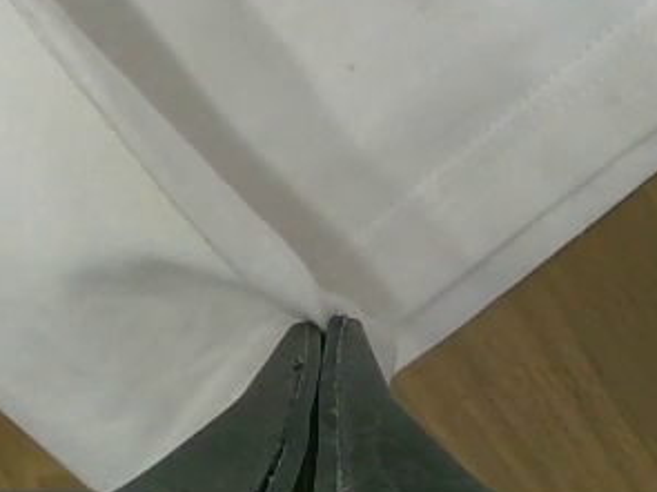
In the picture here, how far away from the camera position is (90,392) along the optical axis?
20.7 centimetres

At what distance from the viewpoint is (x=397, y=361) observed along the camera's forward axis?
0.639ft

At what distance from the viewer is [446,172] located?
177 mm

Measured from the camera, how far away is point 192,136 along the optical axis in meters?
0.18

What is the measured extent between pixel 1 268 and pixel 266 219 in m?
0.06

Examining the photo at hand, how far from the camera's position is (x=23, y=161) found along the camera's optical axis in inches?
7.36

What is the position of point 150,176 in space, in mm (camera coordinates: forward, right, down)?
(185, -37, -14)

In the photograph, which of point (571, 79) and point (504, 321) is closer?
point (571, 79)

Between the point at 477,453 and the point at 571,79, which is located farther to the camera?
the point at 477,453

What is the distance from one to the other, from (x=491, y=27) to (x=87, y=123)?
0.08 metres

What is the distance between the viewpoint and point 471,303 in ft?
0.61

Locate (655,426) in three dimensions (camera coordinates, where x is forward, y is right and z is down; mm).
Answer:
(194, 73, 40)

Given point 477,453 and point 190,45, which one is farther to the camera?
point 477,453

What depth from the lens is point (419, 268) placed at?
185 millimetres

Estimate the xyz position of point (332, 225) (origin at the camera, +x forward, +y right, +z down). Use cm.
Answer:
(18.4, 0.1, -0.4)

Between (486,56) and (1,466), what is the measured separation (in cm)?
15.3

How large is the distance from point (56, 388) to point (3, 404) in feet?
0.05

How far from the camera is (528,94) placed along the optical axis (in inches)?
6.65

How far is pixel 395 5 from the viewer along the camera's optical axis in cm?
16.6
